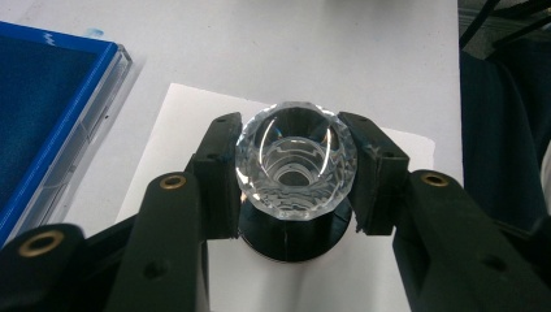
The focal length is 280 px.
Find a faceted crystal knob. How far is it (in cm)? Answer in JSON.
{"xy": [295, 151], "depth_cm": 9.5}
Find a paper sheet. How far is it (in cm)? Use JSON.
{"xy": [348, 281], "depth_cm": 12.3}
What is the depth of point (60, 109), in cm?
14.0
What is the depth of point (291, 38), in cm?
17.6
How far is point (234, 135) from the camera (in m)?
0.094
